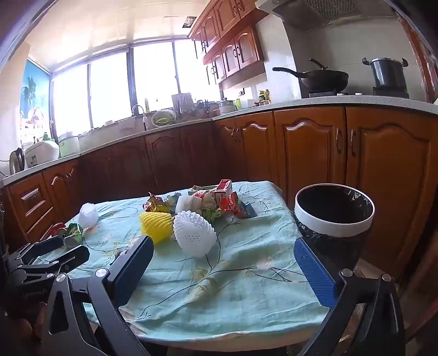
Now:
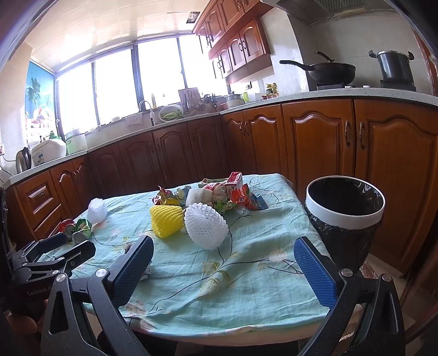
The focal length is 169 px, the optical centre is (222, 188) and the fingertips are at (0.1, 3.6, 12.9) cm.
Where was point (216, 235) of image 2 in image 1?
[204, 242]
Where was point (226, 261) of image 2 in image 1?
[214, 269]
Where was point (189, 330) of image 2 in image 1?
[178, 335]
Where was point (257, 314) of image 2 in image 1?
[244, 320]
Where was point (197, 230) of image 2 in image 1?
[185, 237]
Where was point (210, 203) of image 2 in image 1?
[199, 210]
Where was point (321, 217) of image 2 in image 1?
[309, 225]
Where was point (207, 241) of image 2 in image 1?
[195, 249]
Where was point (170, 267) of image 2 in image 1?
[159, 274]
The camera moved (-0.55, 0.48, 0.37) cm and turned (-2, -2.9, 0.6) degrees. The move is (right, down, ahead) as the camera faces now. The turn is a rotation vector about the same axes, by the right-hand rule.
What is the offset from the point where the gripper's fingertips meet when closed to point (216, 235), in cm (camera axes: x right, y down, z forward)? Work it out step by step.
In image 1: (204, 242)
Lens distortion: small
Without the rotation = (204, 242) rotated by (2, 2.9, -0.6) degrees = (213, 236)
Shift in x = 213 - 216 = -3 px, too small to triangulate
Depth by eye ≈ 27.3 cm
Right of the camera ≈ -1.0 cm
Down from the camera ≈ 7.8 cm
From the fingertips = (right, down, depth) - fingertips = (-1.0, 7.8, 27.3) - (0.1, 3.6, 12.9) = (-1.1, 4.2, 14.4) cm
Between the fingers? no
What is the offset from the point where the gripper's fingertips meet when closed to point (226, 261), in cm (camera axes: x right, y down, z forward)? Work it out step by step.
In image 1: (214, 269)
Lens distortion: small
Without the rotation = (214, 269) rotated by (2, 2.9, -0.6) degrees = (223, 262)
Shift in x = 223 - 226 = -3 px, too small to triangulate
Depth by eye ≈ 24.1 cm
Right of the camera ≈ 0.6 cm
Down from the camera ≈ 11.2 cm
From the fingertips = (right, down, depth) - fingertips = (0.6, 11.2, 24.1) - (0.1, 3.6, 12.9) = (0.5, 7.6, 11.2) cm
Between the fingers? no
